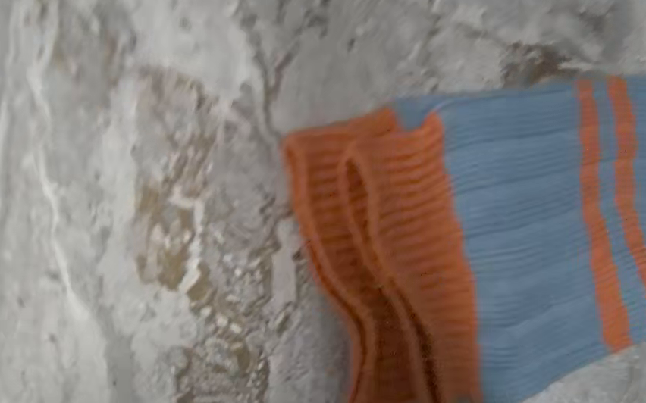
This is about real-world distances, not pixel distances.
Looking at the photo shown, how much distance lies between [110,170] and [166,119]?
18mm

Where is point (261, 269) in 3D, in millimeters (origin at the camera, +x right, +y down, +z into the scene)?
(-17, 18, 135)

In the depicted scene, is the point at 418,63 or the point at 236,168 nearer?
the point at 236,168

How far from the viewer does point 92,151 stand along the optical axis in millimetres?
121

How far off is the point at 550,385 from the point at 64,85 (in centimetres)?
17.6

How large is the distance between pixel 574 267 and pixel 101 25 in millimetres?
160

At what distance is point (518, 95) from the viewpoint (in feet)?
0.56

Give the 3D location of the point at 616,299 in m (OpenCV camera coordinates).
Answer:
(0.105, 0.034, 0.179)

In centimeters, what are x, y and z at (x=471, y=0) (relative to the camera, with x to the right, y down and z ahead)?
(4.8, -6.0, 17.6)

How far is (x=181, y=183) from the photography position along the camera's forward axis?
12.9cm

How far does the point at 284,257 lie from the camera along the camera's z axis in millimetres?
139

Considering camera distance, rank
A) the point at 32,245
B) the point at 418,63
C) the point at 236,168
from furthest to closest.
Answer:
1. the point at 418,63
2. the point at 236,168
3. the point at 32,245

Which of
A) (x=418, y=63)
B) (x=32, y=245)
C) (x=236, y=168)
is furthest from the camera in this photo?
(x=418, y=63)

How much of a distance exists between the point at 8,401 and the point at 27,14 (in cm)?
8.0

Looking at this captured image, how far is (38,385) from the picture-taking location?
0.11 metres

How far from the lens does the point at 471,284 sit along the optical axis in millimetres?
156

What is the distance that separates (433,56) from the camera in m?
0.17

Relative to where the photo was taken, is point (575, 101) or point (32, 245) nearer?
point (32, 245)

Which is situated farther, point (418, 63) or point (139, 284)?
point (418, 63)

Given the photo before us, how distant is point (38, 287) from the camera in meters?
0.11

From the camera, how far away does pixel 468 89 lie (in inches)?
6.82

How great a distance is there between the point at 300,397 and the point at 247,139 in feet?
0.22

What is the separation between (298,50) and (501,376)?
0.11 metres
